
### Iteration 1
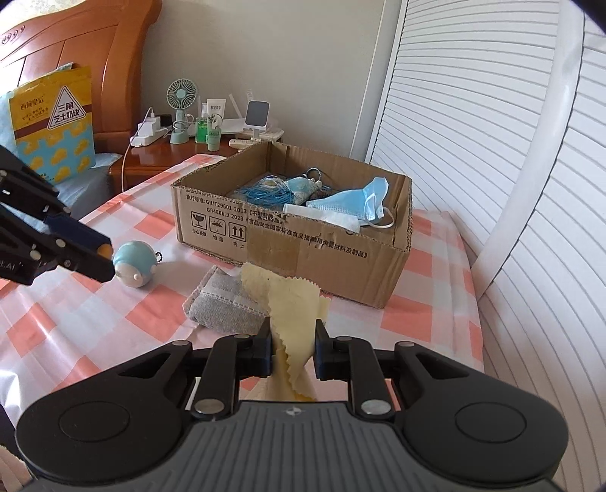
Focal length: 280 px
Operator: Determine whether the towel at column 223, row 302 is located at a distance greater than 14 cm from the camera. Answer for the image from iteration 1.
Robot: yes
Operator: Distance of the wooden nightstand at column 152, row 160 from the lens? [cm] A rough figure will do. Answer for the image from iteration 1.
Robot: 67

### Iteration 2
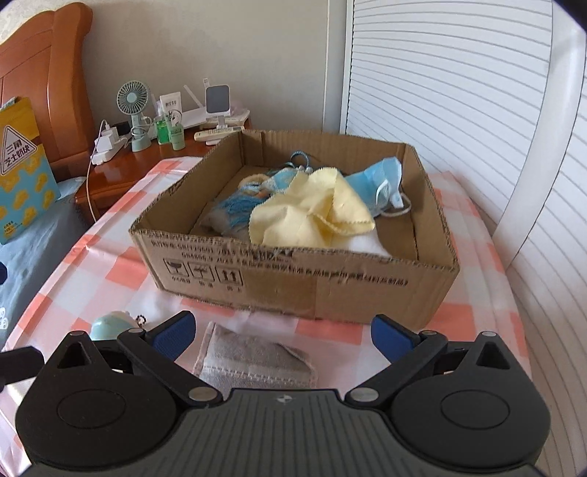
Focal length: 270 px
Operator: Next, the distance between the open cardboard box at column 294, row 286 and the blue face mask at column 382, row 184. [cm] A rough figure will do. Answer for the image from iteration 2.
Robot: 13
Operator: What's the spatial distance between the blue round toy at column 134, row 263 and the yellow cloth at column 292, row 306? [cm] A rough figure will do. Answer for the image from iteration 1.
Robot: 19
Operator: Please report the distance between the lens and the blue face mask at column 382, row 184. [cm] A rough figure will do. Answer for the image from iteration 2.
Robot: 24
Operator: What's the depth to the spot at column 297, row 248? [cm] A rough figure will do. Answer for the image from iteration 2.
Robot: 18
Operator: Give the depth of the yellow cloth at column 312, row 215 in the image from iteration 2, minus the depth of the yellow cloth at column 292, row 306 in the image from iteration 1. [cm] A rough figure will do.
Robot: 11
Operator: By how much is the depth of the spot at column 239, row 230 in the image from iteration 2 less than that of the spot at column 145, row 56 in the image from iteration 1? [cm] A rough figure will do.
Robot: 49
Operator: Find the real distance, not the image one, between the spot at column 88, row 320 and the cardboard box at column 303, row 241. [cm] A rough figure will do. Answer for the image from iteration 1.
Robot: 23
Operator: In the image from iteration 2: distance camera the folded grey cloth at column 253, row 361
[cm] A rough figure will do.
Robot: 18
